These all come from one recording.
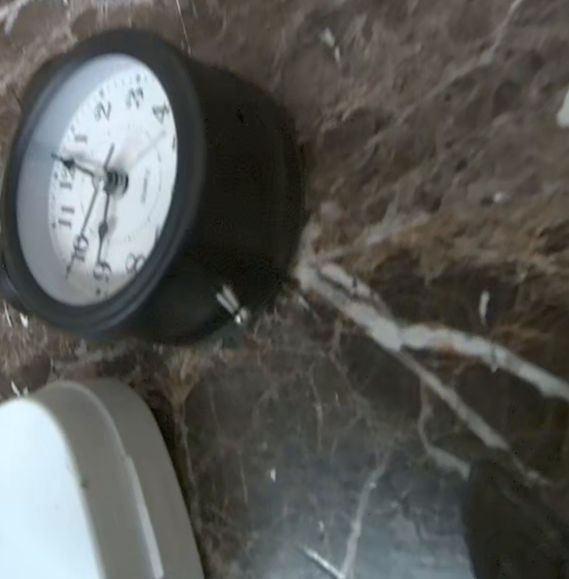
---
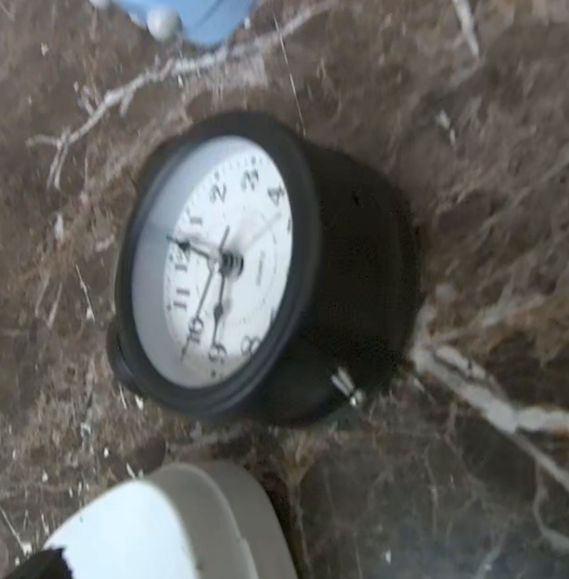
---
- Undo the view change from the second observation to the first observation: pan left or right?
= left
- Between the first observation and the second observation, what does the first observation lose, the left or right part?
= left
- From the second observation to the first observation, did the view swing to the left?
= no
